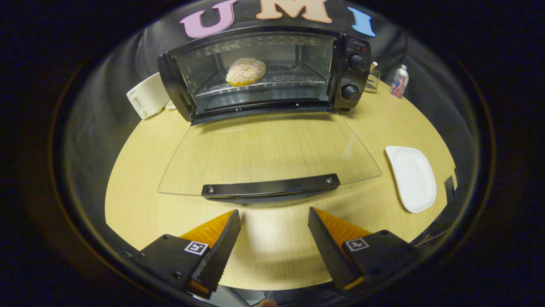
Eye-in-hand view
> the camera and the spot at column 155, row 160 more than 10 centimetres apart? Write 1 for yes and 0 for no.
1
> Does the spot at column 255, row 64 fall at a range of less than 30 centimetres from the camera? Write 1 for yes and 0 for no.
1
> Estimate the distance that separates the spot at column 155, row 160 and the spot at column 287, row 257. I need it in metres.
It's about 0.283 metres.
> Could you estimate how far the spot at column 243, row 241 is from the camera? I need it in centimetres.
It's roughly 12.3 centimetres from the lens.
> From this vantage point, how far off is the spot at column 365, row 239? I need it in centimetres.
About 6.2 centimetres from the camera.
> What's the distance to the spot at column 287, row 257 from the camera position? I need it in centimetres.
The camera is 11.1 centimetres from the spot at column 287, row 257.
